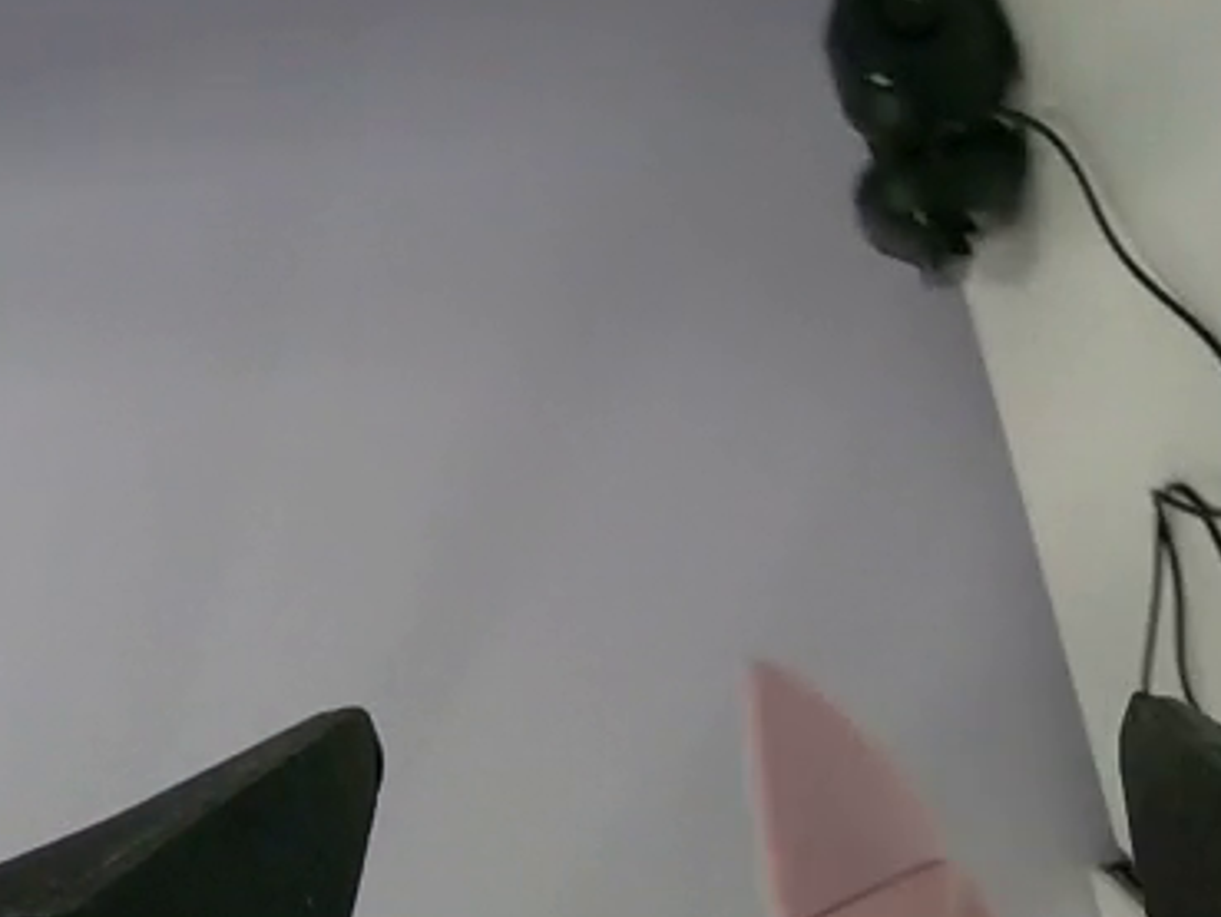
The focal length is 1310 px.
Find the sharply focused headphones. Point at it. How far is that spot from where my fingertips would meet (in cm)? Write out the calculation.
Where the fingertips would meet: pixel (747, 723), depth ≈ 14.9 cm
Sharply focused headphones: pixel (914, 38), depth ≈ 51.6 cm
Ahead = object depth - fingertip depth = 51.6 - 14.9 = 36.7 cm
Right of the fingertips ≈ 5.3 cm
Down from the fingertips ≈ -22.3 cm
Total distance = sqrt(ahead^2 + right^2 + down^2) = sqrt(36.7^2 + 5.3^2 + (-22.3)^2) = 43.3 cm
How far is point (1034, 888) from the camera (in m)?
0.852
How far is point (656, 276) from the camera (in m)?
0.789
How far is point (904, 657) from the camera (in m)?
0.827
